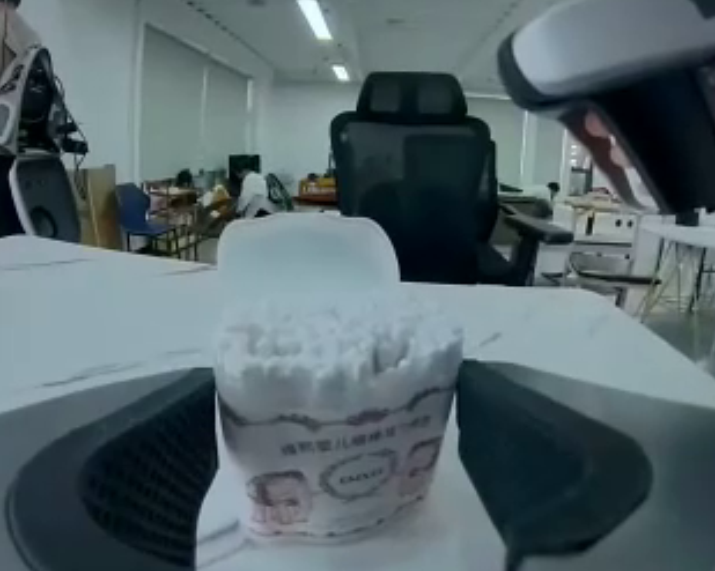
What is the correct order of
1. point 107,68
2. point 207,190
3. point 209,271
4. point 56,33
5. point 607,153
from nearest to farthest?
point 607,153 → point 209,271 → point 56,33 → point 107,68 → point 207,190

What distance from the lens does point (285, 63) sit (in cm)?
415.4

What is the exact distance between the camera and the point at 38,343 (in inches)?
7.21

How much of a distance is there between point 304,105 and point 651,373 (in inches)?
205.61

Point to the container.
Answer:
[336,421]

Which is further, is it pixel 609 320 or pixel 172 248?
pixel 172 248

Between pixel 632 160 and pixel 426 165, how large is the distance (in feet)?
3.11

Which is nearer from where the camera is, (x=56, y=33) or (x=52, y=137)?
(x=52, y=137)

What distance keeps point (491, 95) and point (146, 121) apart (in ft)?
15.19

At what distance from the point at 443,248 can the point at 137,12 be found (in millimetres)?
3348

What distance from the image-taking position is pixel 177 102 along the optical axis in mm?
3209

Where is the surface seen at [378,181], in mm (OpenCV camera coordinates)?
(64, -309, 1004)

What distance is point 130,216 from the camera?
101.26 inches

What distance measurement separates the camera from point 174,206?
10.703 ft

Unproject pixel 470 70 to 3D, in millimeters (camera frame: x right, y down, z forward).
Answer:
(1685, -3017, 4247)

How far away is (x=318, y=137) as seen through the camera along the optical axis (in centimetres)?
473.7

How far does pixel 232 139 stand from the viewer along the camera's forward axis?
4.60 meters

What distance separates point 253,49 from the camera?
158.89 inches
